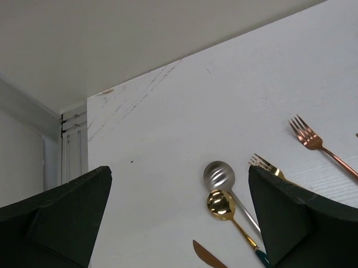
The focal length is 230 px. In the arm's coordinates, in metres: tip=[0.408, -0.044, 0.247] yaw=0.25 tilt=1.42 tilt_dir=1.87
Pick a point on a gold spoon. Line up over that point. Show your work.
Gold spoon: pixel (221, 203)
Spot straight below the gripper: (226, 231)
Error right in the image ≈ -0.001 m
Error up in the image ≈ 0.035 m
Image right, in the arm's axes = (cos(yaw), sin(yaw)) = (cos(0.25), sin(0.25)) = (0.969, 0.247)
Image up, in the arm's axes = (-sin(yaw), cos(yaw)) = (-0.247, 0.969)
Move = error right × image right + error up × image up = -0.001 × (0.969, 0.247) + 0.035 × (-0.247, 0.969) = (-0.010, 0.034) m
New position = tip + move = (0.408, -0.044) + (-0.010, 0.034) = (0.398, -0.010) m
Length of the move = √((-0.010)² + 0.034²) = 0.035 m
Lined up before moving (within 0.02 m)? 0.035 ≥ 0.02, so no
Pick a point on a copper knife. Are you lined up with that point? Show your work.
Copper knife: pixel (212, 261)
Spot straight below the gripper: (226, 231)
Error right in the image ≈ -0.023 m
Error up in the image ≈ -0.039 m
Image right, in the arm's axes = (cos(yaw), sin(yaw)) = (cos(0.25), sin(0.25)) = (0.969, 0.247)
Image up, in the arm's axes = (-sin(yaw), cos(yaw)) = (-0.247, 0.969)
Move = error right × image right + error up × image up = -0.023 × (0.969, 0.247) + (-0.039) × (-0.247, 0.969) = (-0.013, -0.043) m
New position = tip + move = (0.408, -0.044) + (-0.013, -0.043) = (0.395, -0.087) m
Length of the move = √((-0.013)² + (-0.043)²) = 0.045 m
Lined up (within 0.02 m)? 0.045 ≥ 0.02, so no
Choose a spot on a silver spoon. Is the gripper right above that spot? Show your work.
Silver spoon: pixel (219, 175)
Spot straight below the gripper: (226, 231)
Error right in the image ≈ -0.001 m
Error up in the image ≈ 0.079 m
Image right, in the arm's axes = (cos(yaw), sin(yaw)) = (cos(0.25), sin(0.25)) = (0.969, 0.247)
Image up, in the arm's axes = (-sin(yaw), cos(yaw)) = (-0.247, 0.969)
Move = error right × image right + error up × image up = -0.001 × (0.969, 0.247) + 0.079 × (-0.247, 0.969) = (-0.020, 0.076) m
New position = tip + move = (0.408, -0.044) + (-0.020, 0.076) = (0.388, 0.032) m
Length of the move = √((-0.020)² + 0.076²) = 0.079 m
Lined up (within 0.02 m)? 0.079 ≥ 0.02, so no
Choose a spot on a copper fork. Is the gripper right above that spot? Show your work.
Copper fork: pixel (307, 136)
Spot straight below the gripper: (226, 231)
Error right in the image ≈ 0.142 m
Error up in the image ≈ 0.134 m
Image right, in the arm's axes = (cos(yaw), sin(yaw)) = (cos(0.25), sin(0.25)) = (0.969, 0.247)
Image up, in the arm's axes = (-sin(yaw), cos(yaw)) = (-0.247, 0.969)
Move = error right × image right + error up × image up = 0.142 × (0.969, 0.247) + 0.134 × (-0.247, 0.969) = (0.104, 0.165) m
New position = tip + move = (0.408, -0.044) + (0.104, 0.165) = (0.512, 0.121) m
Length of the move = √(0.104² + 0.165²) = 0.195 m
Lined up (within 0.02 m)? 0.195 ≥ 0.02, so no
